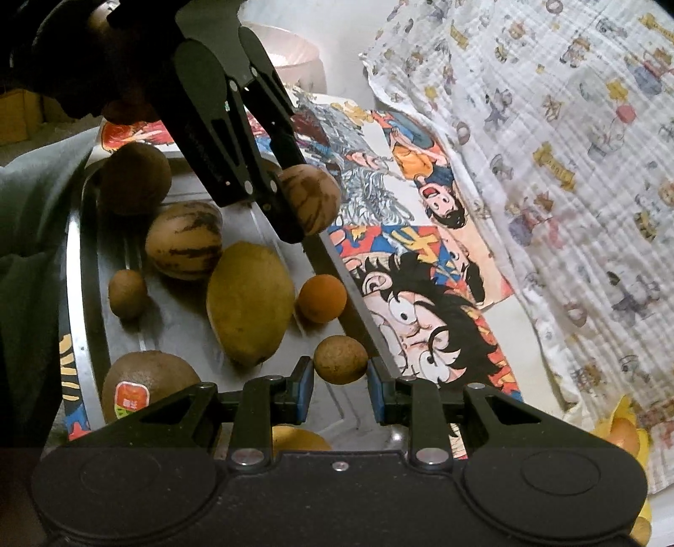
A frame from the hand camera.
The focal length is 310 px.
**Question:** What is the depth value of the surface at (x=540, y=222)?
[A] 0.157 metres
[B] 0.333 metres
**Answer:** B

**Question:** Work out how far the small brown fruit at pixel (x=340, y=360) is from the camera's viewpoint.
[A] 0.101 metres
[B] 0.145 metres
**Answer:** B

**Question:** Which one is farther, camera-wise: the steel tray at pixel (x=80, y=269) or the surface at (x=527, y=326)?
[A] the surface at (x=527, y=326)
[B] the steel tray at pixel (x=80, y=269)
**Answer:** A

**Question:** Range to the surface at (x=485, y=212)?
[A] 0.200 metres
[B] 0.553 metres
[C] 0.394 metres
[D] 0.281 metres
**Answer:** C

**Question:** Looking at this photo, what's the depth of the surface at (x=248, y=83)?
[A] 0.280 metres
[B] 0.151 metres
[C] 0.519 metres
**Answer:** B

